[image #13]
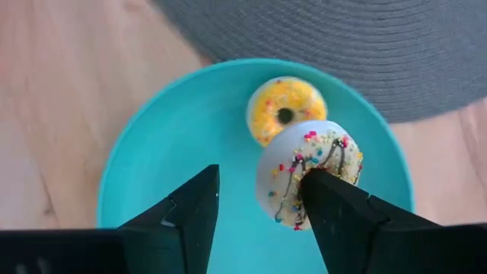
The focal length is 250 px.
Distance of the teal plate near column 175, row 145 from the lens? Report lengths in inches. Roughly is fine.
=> Roughly 6 in
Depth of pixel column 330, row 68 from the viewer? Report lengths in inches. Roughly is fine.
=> Roughly 7 in
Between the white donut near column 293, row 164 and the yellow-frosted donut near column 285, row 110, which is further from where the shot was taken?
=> The yellow-frosted donut
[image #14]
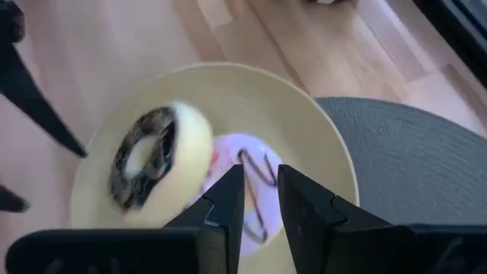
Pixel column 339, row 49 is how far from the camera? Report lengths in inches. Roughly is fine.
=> Roughly 8 in
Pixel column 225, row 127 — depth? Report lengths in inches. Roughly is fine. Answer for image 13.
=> Roughly 7 in
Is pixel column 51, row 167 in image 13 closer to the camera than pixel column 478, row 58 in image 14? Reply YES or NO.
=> YES
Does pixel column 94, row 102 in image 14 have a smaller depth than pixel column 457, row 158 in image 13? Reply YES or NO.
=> NO
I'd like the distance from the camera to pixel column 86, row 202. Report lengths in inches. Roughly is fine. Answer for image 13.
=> Roughly 7 in
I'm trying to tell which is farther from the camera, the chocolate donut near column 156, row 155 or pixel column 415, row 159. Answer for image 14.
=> Pixel column 415, row 159
